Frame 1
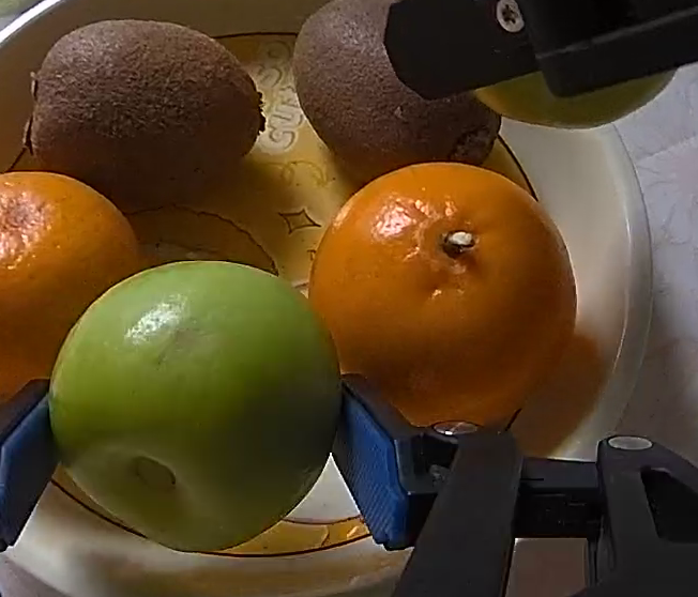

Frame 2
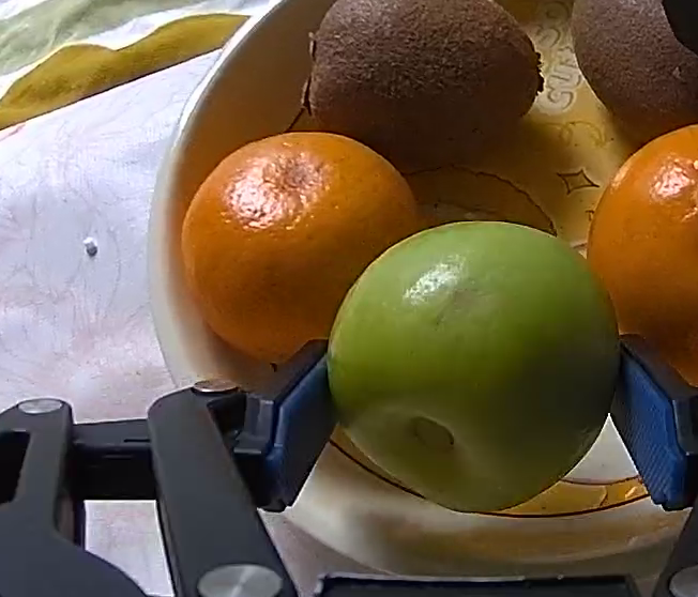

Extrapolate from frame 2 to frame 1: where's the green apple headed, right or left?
Left
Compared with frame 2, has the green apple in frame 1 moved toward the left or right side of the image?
Left
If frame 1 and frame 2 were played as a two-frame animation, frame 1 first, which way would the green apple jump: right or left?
Right
